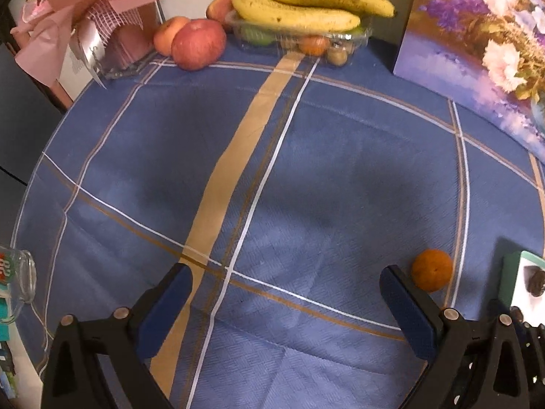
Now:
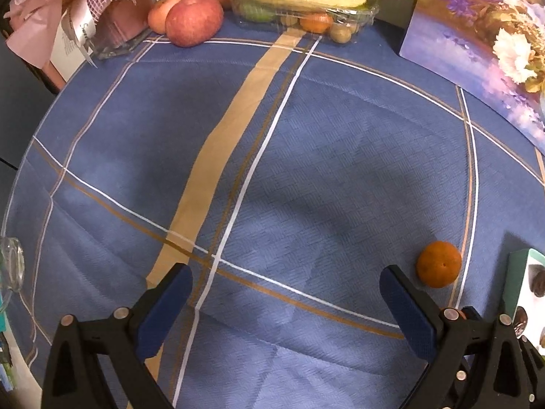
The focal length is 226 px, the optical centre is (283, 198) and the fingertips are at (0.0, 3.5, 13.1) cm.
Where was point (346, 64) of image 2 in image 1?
[342, 87]
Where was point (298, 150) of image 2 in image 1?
[299, 172]
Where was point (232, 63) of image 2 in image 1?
[236, 88]
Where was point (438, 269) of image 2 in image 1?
[430, 274]
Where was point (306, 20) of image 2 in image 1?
[304, 45]
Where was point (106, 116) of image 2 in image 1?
[117, 136]
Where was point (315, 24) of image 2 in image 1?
[312, 47]
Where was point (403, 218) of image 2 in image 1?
[397, 230]
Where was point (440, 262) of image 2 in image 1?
[432, 268]
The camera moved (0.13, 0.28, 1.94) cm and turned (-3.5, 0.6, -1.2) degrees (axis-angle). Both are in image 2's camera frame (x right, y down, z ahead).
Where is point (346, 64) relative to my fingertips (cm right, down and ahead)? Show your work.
In image 1: (342, 87)
Lens distortion: too large to triangulate
Depth by eye ≈ 20.6 cm
Right of the camera ≈ 6.8 cm
Down from the camera ≈ -14.4 cm
From the fingertips = (right, down, depth) − fingertips = (6.8, -14.4, 20.6) − (0.0, 3.5, 13.1) = (6.8, -17.9, 7.5) cm
If I closed now, would that point be between the fingertips? no
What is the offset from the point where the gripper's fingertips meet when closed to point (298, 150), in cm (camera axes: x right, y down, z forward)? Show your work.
In image 1: (299, 172)
Lens distortion: small
Corrected for the turn = (299, 172) rotated by (3.5, -0.6, 1.2) degrees = (297, 158)
Shift in y = 158 − 150 = 8 px, too small to triangulate
Depth by eye ≈ 17.3 cm
Right of the camera = (x − centre x) × depth ÷ focal length = (298 − 283) × 17.3 ÷ 226 = 1.1 cm
Down from the camera = (y − centre y) × depth ÷ focal length = (150 − 198) × 17.3 ÷ 226 = -3.7 cm
From the fingertips = (right, down, depth) − fingertips = (1.1, -3.7, 17.3) − (0.0, 3.5, 13.1) = (1.1, -7.2, 4.2) cm
If I closed now, would that point be between the fingertips? no
